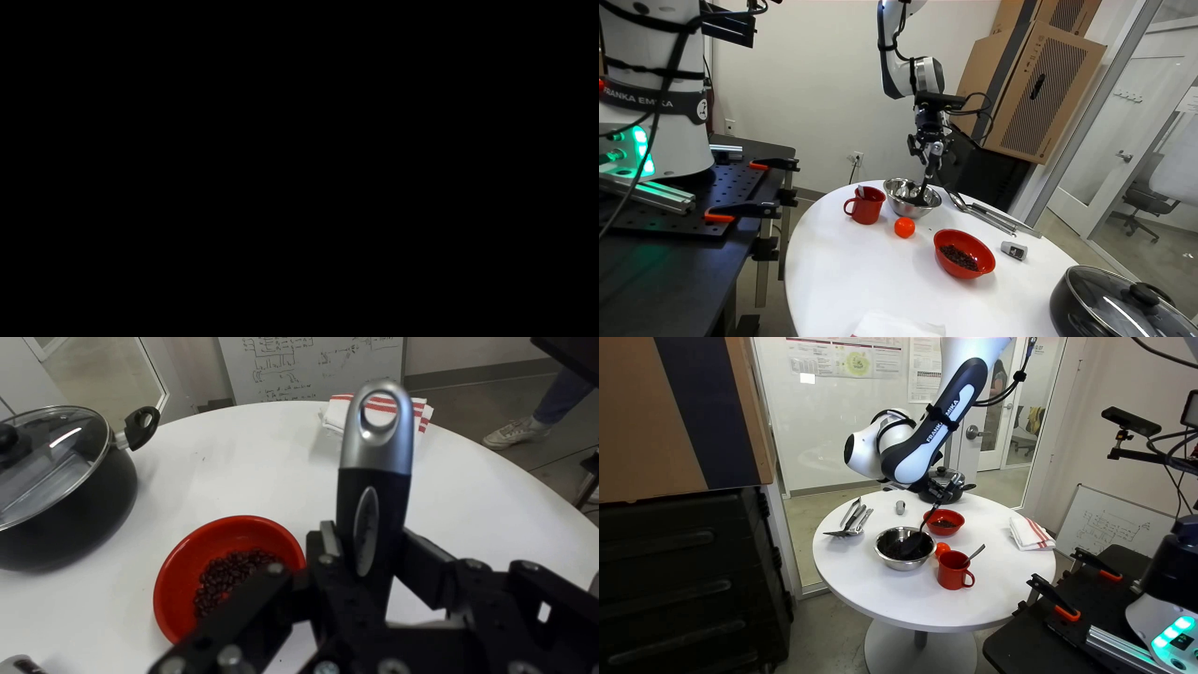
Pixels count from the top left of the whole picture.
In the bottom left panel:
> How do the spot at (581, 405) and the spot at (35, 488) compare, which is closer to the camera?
It looks like the spot at (35, 488) is nearer.
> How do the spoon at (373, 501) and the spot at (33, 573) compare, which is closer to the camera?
It looks like the spoon at (373, 501) is nearer.
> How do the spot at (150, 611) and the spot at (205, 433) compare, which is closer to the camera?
It looks like the spot at (150, 611) is nearer.
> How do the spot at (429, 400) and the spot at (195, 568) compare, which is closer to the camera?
It looks like the spot at (195, 568) is nearer.
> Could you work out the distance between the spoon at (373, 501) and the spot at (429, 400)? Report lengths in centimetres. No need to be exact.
They're about 205 centimeters apart.
